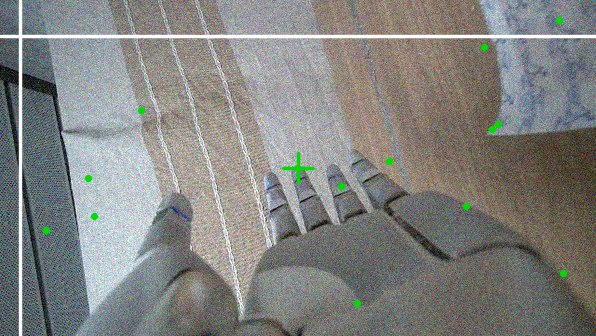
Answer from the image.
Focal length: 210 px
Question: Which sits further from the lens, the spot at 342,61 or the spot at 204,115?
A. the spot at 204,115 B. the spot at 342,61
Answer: A. the spot at 204,115

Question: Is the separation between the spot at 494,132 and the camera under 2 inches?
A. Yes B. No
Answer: B. No

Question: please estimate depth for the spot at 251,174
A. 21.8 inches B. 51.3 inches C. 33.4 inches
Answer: A. 21.8 inches

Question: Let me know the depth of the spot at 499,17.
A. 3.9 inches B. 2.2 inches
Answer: A. 3.9 inches

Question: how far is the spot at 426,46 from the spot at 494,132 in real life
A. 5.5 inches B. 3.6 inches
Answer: B. 3.6 inches

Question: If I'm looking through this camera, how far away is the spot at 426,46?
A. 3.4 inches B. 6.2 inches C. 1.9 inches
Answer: B. 6.2 inches

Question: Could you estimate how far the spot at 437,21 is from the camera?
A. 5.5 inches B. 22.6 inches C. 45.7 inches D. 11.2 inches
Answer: A. 5.5 inches

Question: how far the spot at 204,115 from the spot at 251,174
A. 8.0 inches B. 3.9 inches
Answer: A. 8.0 inches

